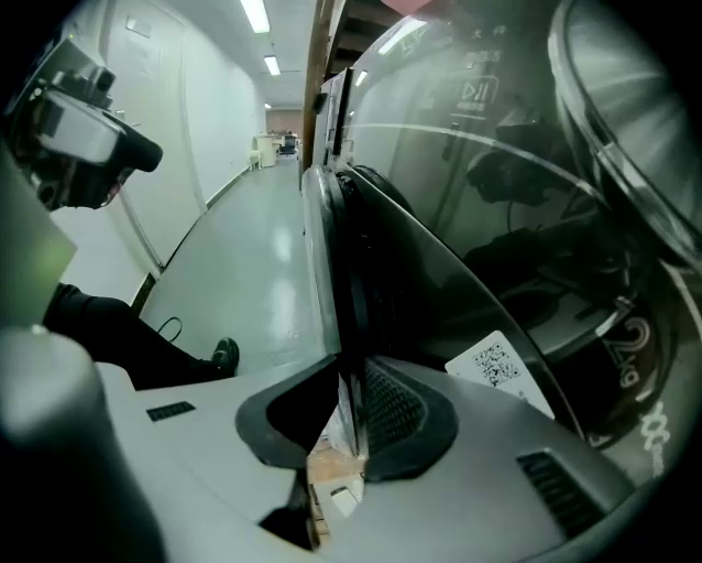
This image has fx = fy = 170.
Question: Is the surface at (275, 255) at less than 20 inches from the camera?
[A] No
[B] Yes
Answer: A

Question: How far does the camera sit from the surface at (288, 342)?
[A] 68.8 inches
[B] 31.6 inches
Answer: B

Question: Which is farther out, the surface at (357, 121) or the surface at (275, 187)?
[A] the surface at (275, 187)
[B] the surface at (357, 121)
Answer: A

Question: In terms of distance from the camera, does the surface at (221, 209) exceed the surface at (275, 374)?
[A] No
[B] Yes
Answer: B

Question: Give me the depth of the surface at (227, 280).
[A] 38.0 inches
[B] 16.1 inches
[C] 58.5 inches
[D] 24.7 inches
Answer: A

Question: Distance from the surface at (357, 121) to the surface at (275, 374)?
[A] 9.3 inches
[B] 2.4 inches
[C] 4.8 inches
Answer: A

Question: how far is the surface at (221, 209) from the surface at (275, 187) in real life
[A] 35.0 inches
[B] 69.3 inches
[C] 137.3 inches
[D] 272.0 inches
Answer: A

